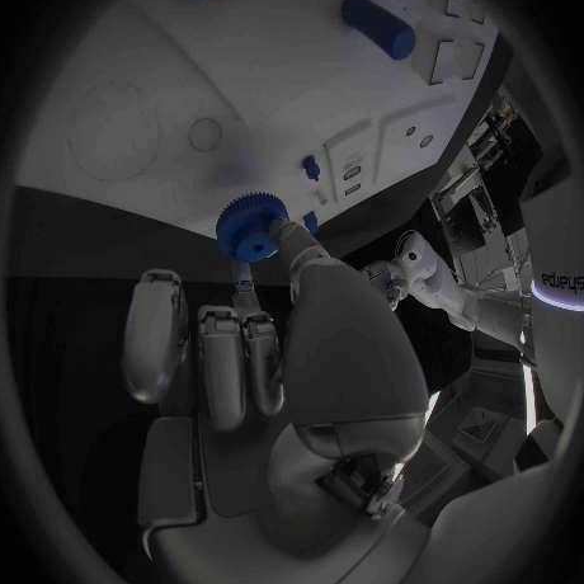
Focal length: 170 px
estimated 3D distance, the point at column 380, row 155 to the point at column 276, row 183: 13.6cm.
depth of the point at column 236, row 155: 11.8cm.
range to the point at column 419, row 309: 110.4cm.
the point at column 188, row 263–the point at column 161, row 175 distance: 14.9cm.
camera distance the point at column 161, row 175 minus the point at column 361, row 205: -20.6cm.
